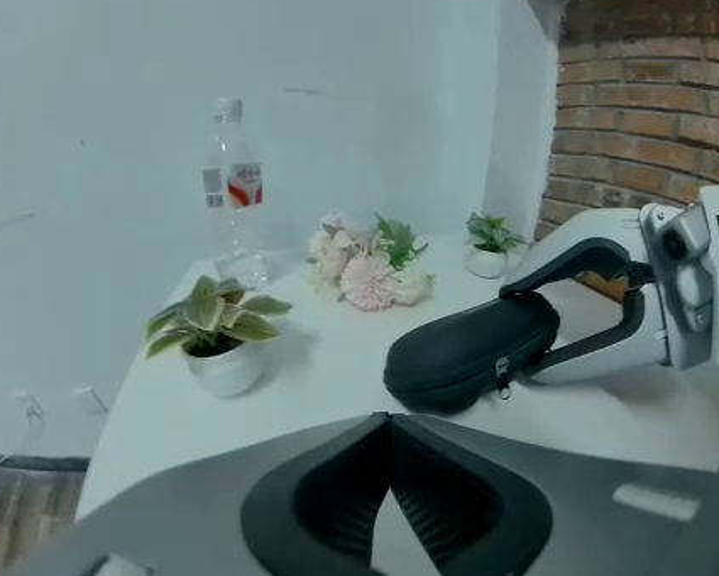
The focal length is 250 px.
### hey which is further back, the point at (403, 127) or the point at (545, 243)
the point at (403, 127)

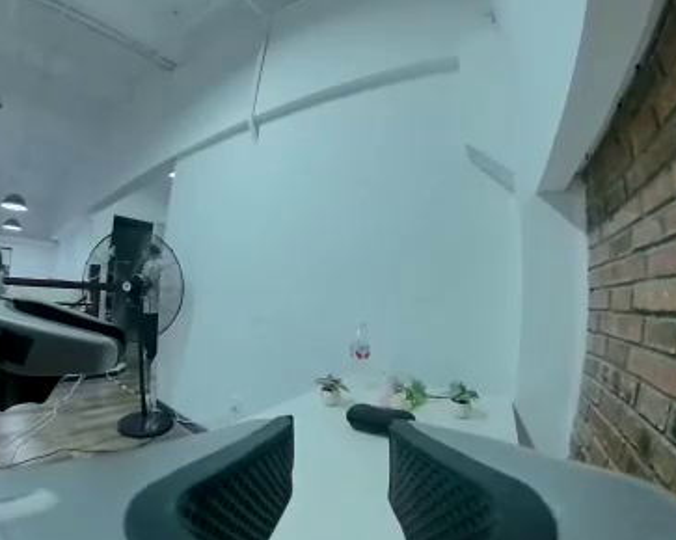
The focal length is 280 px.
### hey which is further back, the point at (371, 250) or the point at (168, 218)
the point at (168, 218)

